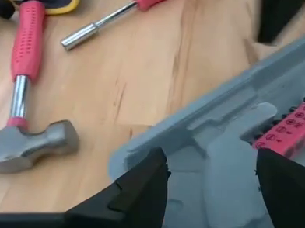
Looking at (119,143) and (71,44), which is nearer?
(119,143)

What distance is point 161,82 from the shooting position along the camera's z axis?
0.650ft

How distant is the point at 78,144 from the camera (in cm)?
17.4

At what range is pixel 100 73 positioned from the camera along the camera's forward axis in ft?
0.705

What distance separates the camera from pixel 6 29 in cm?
27.7

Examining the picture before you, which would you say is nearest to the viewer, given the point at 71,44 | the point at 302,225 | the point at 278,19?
the point at 302,225

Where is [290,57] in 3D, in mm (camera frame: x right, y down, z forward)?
(96, -40, 163)

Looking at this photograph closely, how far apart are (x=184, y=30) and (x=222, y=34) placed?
3.6 cm

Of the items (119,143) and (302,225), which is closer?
(302,225)

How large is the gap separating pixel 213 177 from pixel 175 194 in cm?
2.2

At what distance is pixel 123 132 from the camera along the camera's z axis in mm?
175

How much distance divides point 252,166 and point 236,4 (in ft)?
0.629

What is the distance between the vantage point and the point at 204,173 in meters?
0.137

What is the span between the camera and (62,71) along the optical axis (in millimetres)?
224

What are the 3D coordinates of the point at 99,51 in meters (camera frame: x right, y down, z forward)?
(-0.046, -0.055, 0.234)

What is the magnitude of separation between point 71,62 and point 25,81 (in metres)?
0.038

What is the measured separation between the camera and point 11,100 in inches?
8.05
